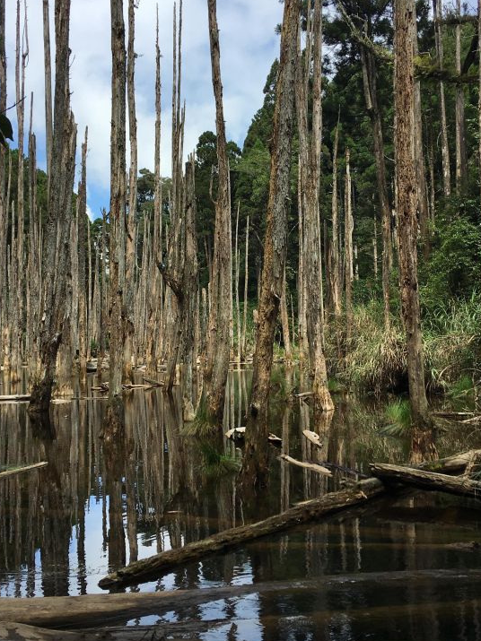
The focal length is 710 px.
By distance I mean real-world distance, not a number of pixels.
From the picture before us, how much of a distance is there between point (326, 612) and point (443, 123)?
25431mm

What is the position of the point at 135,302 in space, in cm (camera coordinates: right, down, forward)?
(-366, -63, 2483)

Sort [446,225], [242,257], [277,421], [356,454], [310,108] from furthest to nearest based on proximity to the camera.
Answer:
[242,257]
[310,108]
[446,225]
[277,421]
[356,454]

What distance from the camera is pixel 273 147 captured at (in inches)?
337

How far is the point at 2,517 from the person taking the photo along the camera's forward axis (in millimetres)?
7314

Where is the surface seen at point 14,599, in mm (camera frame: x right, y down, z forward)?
(-1315, 1624, 4238)

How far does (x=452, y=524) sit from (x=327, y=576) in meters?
2.24

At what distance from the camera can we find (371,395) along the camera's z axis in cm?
1728

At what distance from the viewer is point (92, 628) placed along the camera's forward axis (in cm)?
421

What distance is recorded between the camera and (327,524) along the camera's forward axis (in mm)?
6925

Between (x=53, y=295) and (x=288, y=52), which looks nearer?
(x=288, y=52)

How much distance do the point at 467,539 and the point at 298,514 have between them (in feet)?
4.93

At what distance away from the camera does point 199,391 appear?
1807 centimetres

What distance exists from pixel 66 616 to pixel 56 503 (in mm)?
3974

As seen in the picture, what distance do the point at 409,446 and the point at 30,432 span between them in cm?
686

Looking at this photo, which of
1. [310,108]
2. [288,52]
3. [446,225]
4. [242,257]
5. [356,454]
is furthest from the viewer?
[242,257]

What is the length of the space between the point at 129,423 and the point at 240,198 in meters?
27.9

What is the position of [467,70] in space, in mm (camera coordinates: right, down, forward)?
(6867, -7590, 21369)

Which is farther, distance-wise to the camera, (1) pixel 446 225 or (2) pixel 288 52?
(1) pixel 446 225

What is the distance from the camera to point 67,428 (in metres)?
13.7

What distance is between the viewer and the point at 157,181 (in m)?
22.6

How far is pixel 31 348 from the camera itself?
26101 mm

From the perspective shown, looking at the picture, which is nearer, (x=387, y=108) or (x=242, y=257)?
(x=387, y=108)
